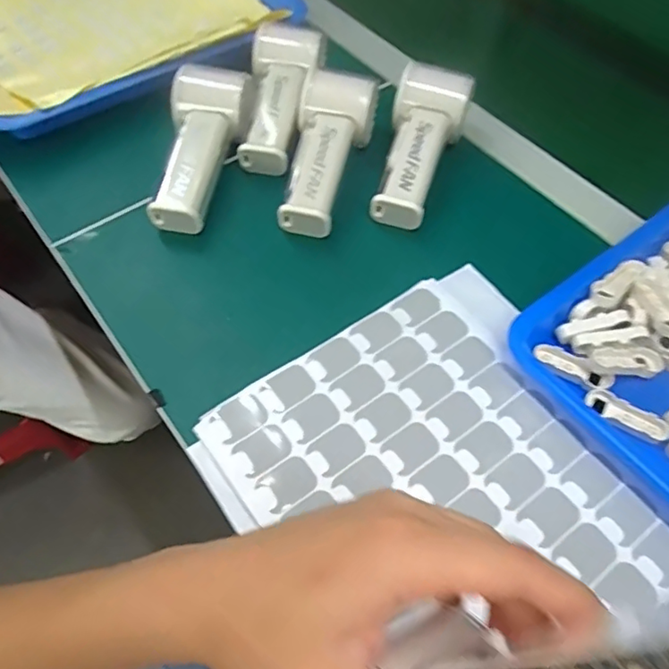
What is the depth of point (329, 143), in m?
0.436
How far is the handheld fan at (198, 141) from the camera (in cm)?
46.4
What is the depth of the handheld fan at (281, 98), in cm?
49.8
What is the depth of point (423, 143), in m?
0.434
